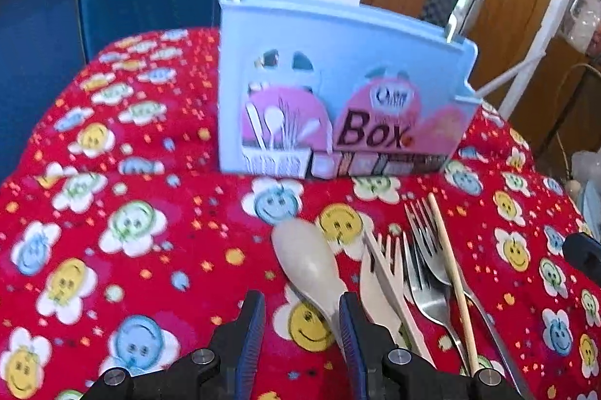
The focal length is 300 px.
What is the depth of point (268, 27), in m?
0.12
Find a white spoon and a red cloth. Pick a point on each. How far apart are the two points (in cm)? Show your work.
White spoon: at (301, 249), depth ~ 15.2 cm
Red cloth: at (82, 261), depth ~ 13.2 cm
Offset across the image ~ 12.1 cm
Depth offset = 15.2 - 13.2 = 2.0 cm
Total distance = sqrt(offset across the image**2 + depth offset**2) = sqrt(12.1**2 + 2.0**2) = 12.3 cm
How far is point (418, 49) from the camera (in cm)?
14.0
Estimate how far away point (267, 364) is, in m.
0.12
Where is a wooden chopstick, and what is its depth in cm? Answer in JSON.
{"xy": [451, 263], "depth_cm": 15.4}
